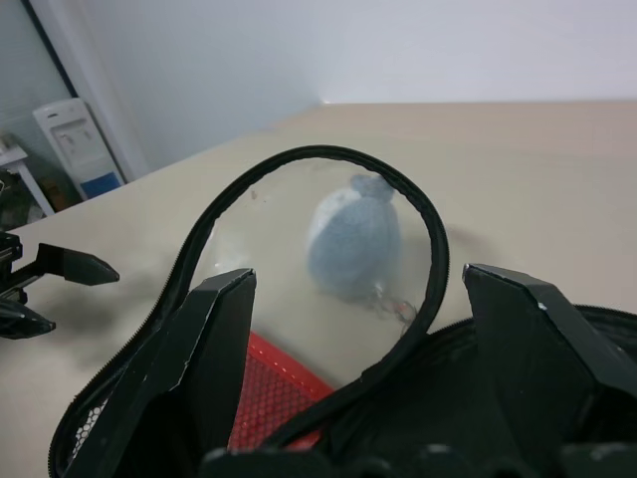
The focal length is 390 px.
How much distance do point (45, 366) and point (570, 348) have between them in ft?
1.139

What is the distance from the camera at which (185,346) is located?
0.209 ft

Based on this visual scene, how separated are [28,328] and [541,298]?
0.285 metres

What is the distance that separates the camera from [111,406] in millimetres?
57

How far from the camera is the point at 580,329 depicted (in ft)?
0.213

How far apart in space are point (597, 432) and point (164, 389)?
67mm

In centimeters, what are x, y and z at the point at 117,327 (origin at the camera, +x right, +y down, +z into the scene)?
(-15.7, 7.1, 31.4)

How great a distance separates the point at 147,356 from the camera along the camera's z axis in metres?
0.063

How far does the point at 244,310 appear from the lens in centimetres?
9.0

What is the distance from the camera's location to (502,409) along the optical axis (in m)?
0.082

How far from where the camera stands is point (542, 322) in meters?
0.068

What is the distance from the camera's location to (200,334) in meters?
0.066

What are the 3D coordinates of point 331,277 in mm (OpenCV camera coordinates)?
(12, 24, 250)

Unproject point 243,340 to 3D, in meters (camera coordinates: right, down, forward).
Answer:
(-0.016, 0.023, 0.090)

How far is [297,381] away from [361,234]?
91 millimetres

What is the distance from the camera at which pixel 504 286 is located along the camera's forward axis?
8.2 centimetres
